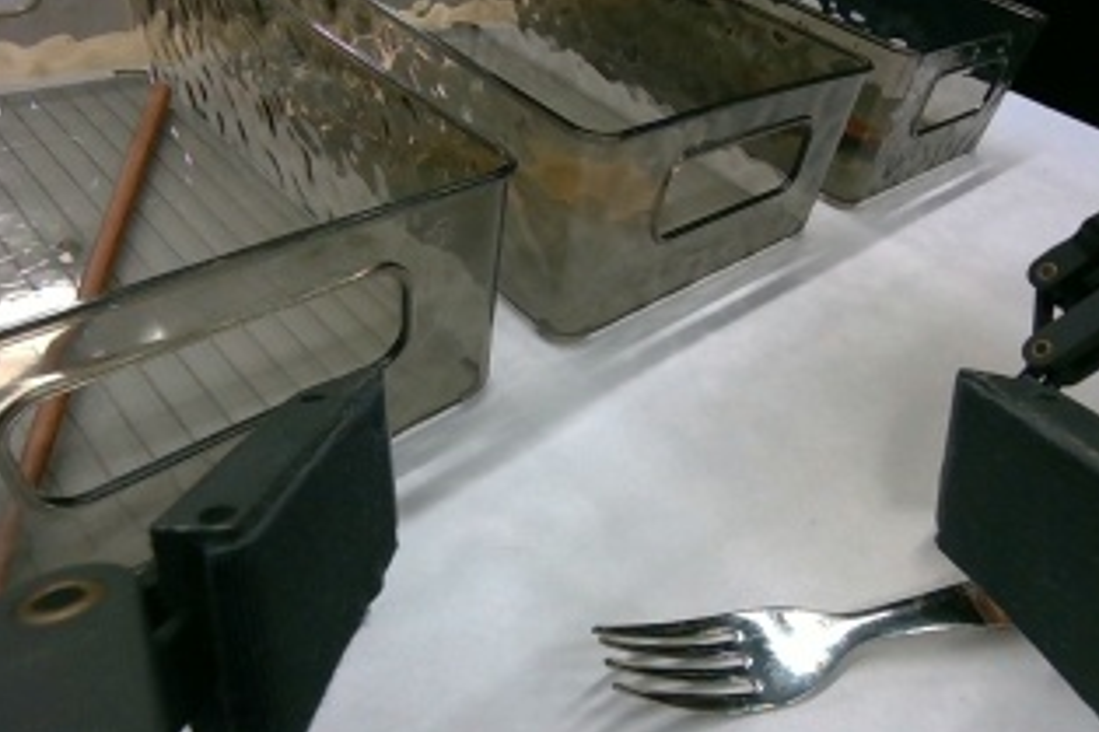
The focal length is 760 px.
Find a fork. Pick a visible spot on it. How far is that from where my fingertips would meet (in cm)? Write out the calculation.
Where the fingertips would meet: at (673, 412), depth ≈ 11.4 cm
Fork: at (743, 653), depth ≈ 18.2 cm
Ahead = object depth - fingertip depth = 18.2 - 11.4 = 6.8 cm
Right of the fingertips ≈ 2.3 cm
Down from the fingertips ≈ 6.3 cm
Total distance = √(ahead² + right² + down²) = √(6.8² + 2.3² + 6.3²) = 9.6 cm
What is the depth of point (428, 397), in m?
0.21
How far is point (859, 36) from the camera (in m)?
0.33
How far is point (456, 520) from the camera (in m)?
0.20
